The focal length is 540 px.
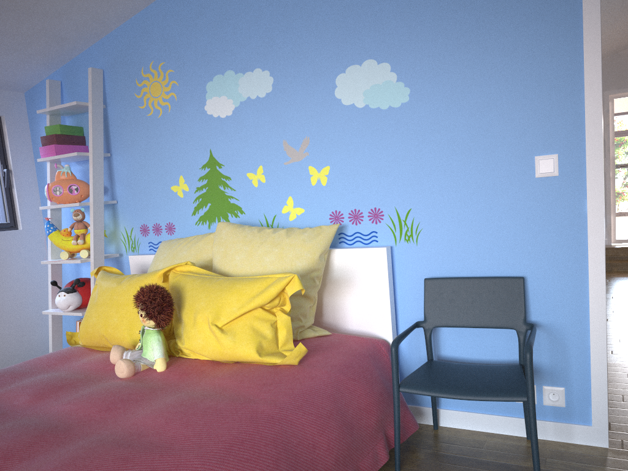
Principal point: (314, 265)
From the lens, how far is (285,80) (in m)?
2.51

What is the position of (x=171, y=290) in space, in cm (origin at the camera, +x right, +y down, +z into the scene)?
(-58, 10, 221)

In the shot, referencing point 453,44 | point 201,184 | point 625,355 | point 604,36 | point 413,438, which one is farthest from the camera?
point 604,36

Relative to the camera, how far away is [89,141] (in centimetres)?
298

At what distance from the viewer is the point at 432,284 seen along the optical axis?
2.25 m

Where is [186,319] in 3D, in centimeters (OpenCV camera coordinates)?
(-49, 20, 206)

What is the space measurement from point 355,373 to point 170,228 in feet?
4.84

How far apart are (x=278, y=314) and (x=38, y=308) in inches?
85.4

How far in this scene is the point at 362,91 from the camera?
7.69 ft

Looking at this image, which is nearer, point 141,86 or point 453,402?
point 453,402

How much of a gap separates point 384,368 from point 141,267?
154cm

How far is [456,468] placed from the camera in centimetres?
203

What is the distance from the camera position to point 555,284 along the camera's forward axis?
2091mm

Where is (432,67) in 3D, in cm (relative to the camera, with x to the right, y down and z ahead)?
(48, -80, 219)

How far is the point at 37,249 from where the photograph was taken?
3.46 metres

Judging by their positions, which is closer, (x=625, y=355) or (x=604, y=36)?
(x=625, y=355)

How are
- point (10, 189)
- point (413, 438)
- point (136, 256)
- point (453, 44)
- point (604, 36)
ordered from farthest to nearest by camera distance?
1. point (604, 36)
2. point (10, 189)
3. point (136, 256)
4. point (413, 438)
5. point (453, 44)

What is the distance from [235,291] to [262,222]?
737mm

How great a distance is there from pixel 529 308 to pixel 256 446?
1254mm

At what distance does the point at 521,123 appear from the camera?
2060 millimetres

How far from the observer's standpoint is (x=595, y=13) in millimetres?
1884

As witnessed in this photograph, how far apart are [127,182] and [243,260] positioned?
1.17 meters

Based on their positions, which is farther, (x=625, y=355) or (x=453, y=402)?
(x=625, y=355)
